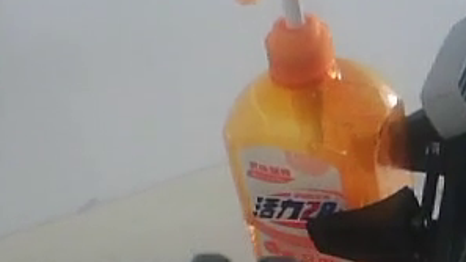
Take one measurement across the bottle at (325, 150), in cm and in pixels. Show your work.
True size: about 8.7 cm
Edge pixels: (232, 161), (388, 144)
Size in the image = sqrt((388 - 232)^2 + (161 - 144)^2) = 157 px
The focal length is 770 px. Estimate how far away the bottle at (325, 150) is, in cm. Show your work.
Depth = focal length * true size / size in the image = 770 * 8.7 / 157 = 42.7 cm
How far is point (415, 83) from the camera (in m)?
0.93
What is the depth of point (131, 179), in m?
0.73
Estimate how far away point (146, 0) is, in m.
0.69
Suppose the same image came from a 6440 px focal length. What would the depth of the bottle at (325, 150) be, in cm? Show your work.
Depth = focal length * true size / size in the image = 6440 * 8.7 / 157 = 356.9 cm
